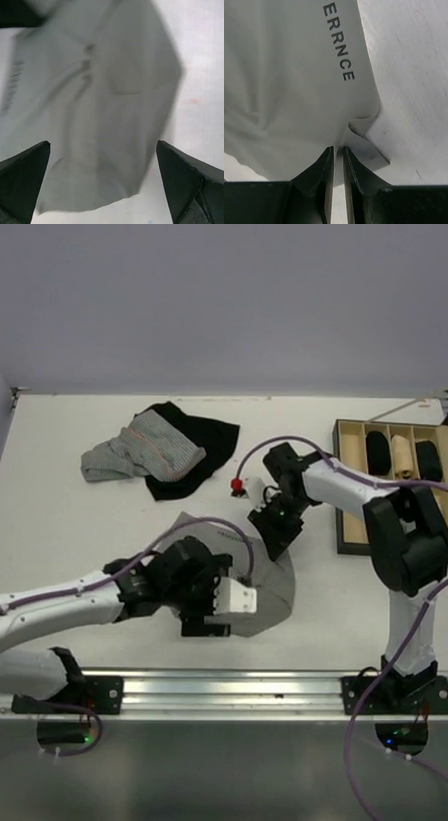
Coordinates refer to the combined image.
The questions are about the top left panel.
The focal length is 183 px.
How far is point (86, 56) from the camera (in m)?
0.210
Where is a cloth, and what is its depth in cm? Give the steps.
Pixel: (97, 93)
Endpoints: (7, 80), (164, 127)
Size in the image = sqrt((164 - 7)**2 + (127 - 80)**2) = 164 px
Actual size ~ 20.8 cm
Distance from the camera = focal length * actual size / size in the image = 183 * 20.8 / 164 = 23.2 cm
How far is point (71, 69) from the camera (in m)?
0.215
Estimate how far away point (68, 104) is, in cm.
22.2
